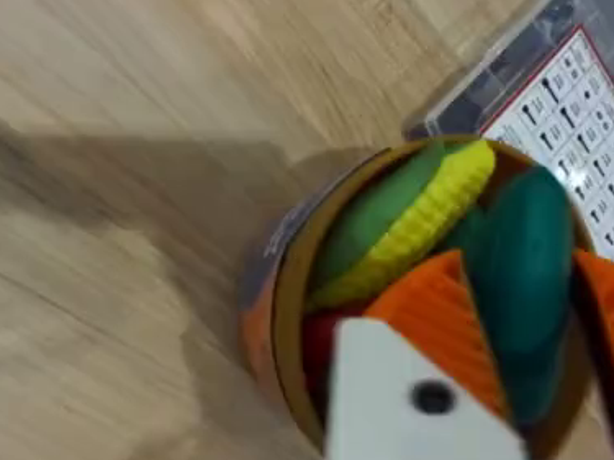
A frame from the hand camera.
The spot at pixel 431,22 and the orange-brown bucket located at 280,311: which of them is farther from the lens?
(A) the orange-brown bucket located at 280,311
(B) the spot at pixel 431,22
B
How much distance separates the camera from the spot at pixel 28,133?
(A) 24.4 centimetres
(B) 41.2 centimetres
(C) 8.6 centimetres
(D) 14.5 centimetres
A
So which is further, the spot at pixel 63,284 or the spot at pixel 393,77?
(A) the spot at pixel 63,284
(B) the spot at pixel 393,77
B
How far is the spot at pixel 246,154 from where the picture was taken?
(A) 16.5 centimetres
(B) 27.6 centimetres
B
